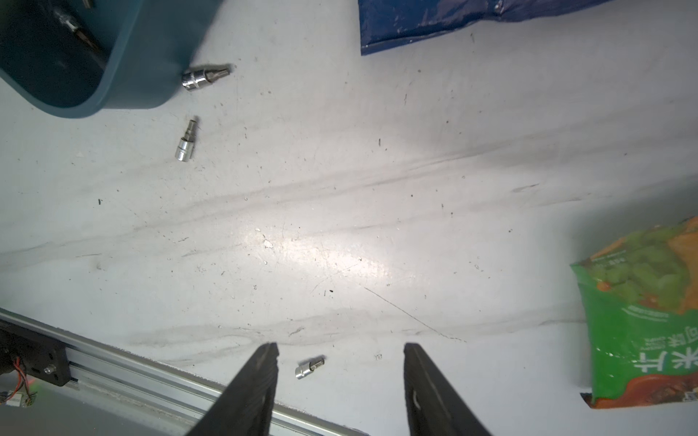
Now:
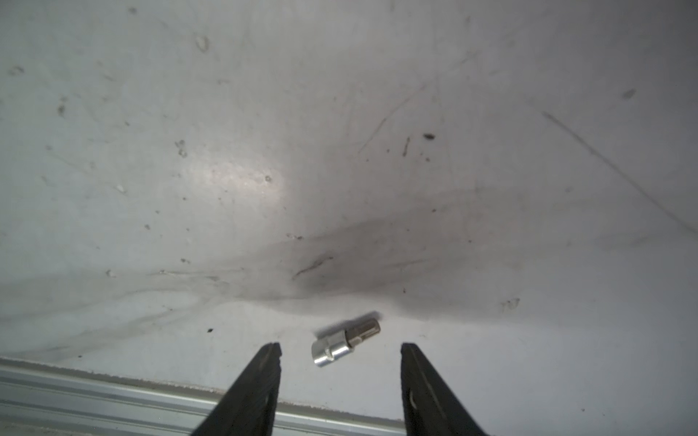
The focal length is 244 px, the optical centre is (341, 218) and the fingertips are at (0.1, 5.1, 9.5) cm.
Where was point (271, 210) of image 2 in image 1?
[282, 308]
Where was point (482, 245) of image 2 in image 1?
[359, 329]
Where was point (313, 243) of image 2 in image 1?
[296, 322]
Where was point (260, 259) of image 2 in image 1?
[277, 326]
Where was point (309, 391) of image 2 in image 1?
[296, 398]
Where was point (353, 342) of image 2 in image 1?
[312, 368]
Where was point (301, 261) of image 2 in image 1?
[292, 328]
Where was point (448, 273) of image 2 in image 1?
[349, 339]
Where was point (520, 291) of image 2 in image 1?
[380, 350]
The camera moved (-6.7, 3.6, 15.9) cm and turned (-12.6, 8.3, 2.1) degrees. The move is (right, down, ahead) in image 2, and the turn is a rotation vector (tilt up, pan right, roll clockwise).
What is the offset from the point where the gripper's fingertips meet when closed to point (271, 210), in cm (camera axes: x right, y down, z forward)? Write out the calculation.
In image 1: (282, 308)
Lens distortion: small, but non-square pixels can throw off triangulation
Depth by eye ≈ 8.6 cm
Right of the camera = (x - centre x) × depth / focal length = (271 - 341) × 8.6 / 244 = -2.5 cm
Down from the camera = (y - centre y) × depth / focal length = (210 - 218) × 8.6 / 244 = -0.3 cm
From the fingertips = (right, down, depth) - fingertips = (-2.5, -0.3, 8.6) - (0.1, 5.1, 9.5) = (-2.6, -5.4, -0.9) cm
Would the fingertips close on that exact spot? no
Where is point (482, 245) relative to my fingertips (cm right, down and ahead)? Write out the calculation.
In image 1: (359, 329)
Lens distortion: small
Corrected for the turn = (359, 329) rotated by (12.6, -8.3, -2.1) degrees = (326, 269)
Parallax in x = 326 - 482 = -156 px
Pixels from centre = 326 - 341 = -15 px
Depth = (focal length × move right - pixels from centre × move ahead) / parallax = (244 × (-6.7) - (-15) × 15.9) / (-156) = (-1634.8 - (-238.5)) / (-156) = -1396.3 / (-156) = 9.0 cm
Right of the camera = (x - centre x) × depth / focal length = (482 - 341) × 9.0 / 244 = 5.2 cm
Down from the camera = (y - centre y) × depth / focal length = (245 - 218) × 9.0 / 244 = 1.0 cm
From the fingertips = (right, down, depth) - fingertips = (5.2, 1.0, 9.0) - (0.1, 5.1, 9.5) = (5.1, -4.1, -0.5) cm
Would the fingertips close on that exact spot? no
